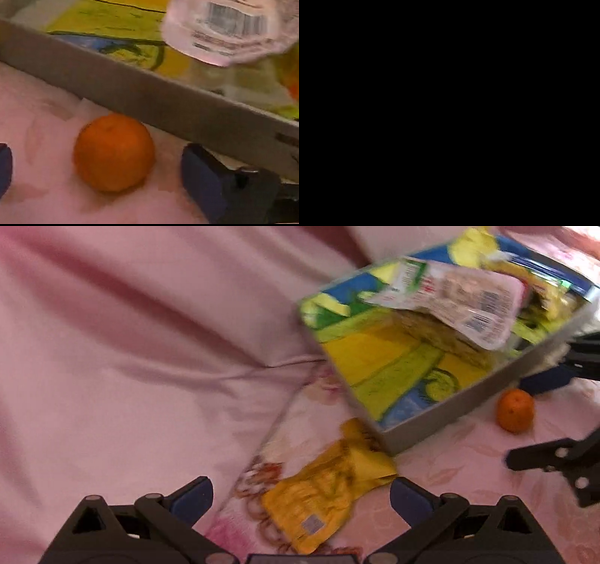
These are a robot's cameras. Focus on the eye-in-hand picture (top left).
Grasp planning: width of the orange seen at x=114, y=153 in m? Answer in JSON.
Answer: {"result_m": 0.033}
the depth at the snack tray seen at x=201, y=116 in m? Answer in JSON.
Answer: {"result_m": 0.151}
